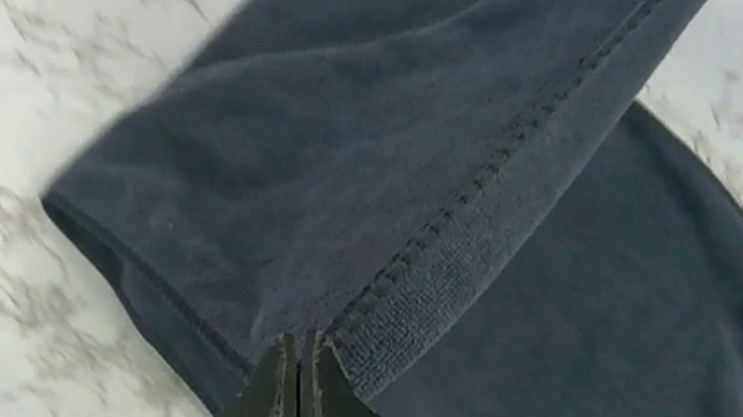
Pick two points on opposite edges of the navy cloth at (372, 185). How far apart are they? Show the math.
Physical size ≈ 35.6 cm
Opposite edges: (46, 205), (703, 165)
Apparent size = √((703 − 46)² + (205 − 165)²) = 658 px
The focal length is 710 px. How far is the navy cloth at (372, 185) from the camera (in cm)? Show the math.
Depth = focal length × physical size / apparent size = 710 × 35.6 / 658 = 38.4 cm
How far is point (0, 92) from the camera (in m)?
0.370
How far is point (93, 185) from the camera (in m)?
0.351
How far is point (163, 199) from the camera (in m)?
0.346
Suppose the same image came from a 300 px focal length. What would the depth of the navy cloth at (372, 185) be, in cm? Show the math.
Depth = focal length × physical size / apparent size = 300 × 35.6 / 658 = 16.2 cm
